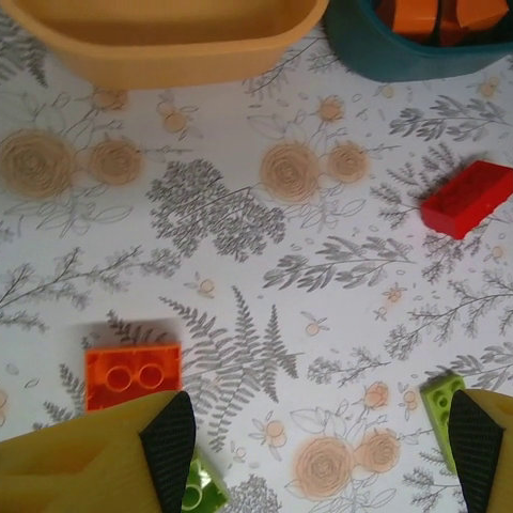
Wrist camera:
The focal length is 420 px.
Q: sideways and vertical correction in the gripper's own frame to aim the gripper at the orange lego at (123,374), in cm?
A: Left: 10.3 centimeters; down: 8.0 centimeters.
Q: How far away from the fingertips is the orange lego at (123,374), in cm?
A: 16.4 centimeters.
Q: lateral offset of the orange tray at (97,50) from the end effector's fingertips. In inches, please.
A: Left: 3.9 inches.
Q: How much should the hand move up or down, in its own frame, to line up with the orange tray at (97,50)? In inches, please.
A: Up: 2.9 inches.
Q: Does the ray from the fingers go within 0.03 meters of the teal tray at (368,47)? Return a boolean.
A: False
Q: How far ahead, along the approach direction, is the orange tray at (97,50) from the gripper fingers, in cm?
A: 13.5 centimeters.
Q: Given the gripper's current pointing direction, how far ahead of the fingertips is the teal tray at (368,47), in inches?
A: 8.5 inches.
